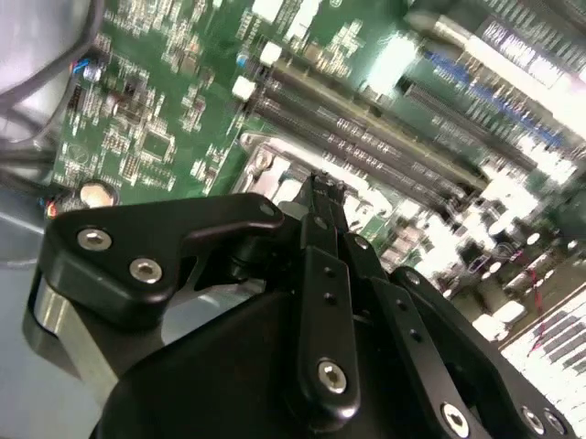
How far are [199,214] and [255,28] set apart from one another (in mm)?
122

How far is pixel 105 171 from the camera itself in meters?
0.219

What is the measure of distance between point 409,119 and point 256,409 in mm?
176

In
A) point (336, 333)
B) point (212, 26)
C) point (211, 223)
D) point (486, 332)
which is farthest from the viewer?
point (486, 332)

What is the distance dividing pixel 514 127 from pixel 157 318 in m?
0.209

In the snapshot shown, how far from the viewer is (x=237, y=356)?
0.069 metres

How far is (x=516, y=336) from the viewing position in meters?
0.236

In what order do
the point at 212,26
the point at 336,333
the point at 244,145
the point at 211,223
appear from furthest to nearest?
the point at 244,145 → the point at 212,26 → the point at 211,223 → the point at 336,333

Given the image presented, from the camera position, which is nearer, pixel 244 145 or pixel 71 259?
pixel 71 259

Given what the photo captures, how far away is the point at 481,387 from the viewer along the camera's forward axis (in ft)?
0.292

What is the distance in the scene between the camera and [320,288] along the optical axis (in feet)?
0.284

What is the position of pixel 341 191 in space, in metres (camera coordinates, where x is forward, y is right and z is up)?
(0.159, 0.022, 0.011)

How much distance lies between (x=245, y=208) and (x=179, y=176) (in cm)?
12.5

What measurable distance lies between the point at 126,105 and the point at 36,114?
7.5 cm

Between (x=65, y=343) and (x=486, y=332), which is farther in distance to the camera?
(x=486, y=332)

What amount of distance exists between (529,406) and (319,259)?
5.9cm

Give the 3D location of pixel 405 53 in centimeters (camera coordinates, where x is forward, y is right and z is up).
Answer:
(18.1, 5.7, 8.2)

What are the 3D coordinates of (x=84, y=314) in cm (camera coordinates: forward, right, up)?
(6.9, -4.0, -1.9)

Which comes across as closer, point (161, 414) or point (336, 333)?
point (161, 414)

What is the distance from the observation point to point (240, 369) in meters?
0.066

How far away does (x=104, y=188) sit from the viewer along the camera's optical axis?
0.723 ft

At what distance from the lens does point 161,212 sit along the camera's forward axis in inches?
3.51

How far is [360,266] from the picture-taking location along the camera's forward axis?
0.372 ft
